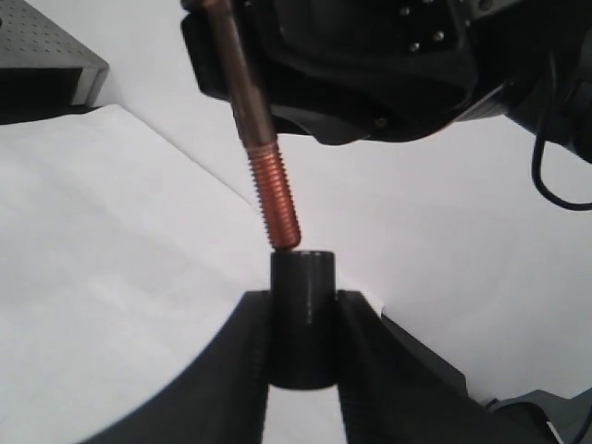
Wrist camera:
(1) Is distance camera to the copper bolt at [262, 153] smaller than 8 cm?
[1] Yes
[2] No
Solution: 2
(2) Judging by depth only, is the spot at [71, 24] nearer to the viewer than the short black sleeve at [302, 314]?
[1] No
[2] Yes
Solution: 1
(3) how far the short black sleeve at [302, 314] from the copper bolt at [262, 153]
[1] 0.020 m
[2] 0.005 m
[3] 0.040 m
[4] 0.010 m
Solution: 3
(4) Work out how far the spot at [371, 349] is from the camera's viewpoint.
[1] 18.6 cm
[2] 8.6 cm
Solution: 2
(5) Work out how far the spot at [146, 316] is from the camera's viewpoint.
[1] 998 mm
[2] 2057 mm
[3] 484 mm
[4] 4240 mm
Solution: 3
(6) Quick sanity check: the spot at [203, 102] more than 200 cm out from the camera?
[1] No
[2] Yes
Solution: 1
